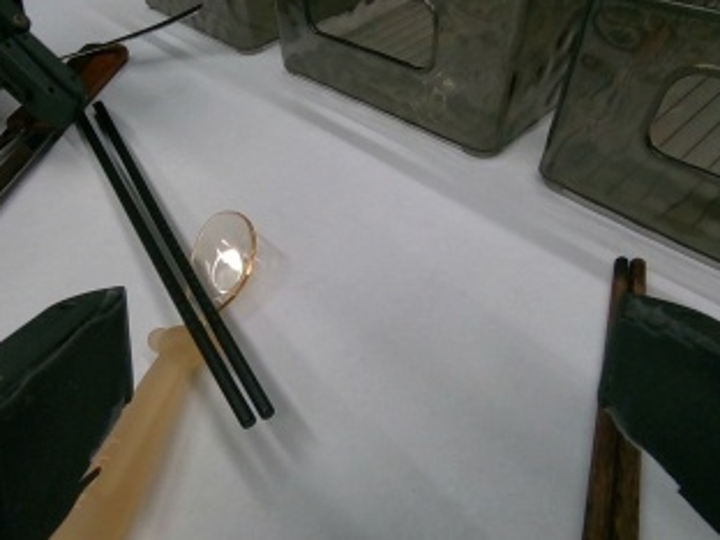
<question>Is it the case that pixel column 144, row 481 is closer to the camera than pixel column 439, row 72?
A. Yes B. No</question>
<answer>A</answer>
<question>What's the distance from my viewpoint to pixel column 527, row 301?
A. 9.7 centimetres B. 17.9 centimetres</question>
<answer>B</answer>
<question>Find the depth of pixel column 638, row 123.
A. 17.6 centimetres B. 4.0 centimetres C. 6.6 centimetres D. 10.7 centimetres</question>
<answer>A</answer>
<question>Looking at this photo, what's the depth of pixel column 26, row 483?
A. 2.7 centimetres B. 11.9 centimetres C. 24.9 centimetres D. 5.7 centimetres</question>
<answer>D</answer>
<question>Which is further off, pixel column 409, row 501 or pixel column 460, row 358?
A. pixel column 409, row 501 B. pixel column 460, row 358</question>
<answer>B</answer>
